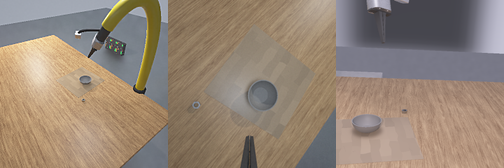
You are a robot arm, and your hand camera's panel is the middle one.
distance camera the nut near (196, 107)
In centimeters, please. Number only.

37

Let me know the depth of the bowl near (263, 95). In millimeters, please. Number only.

418

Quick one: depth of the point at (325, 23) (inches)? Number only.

19

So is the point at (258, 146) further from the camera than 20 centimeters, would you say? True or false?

true

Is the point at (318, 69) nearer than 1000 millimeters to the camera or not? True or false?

true

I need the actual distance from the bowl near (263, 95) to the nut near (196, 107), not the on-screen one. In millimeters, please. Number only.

203

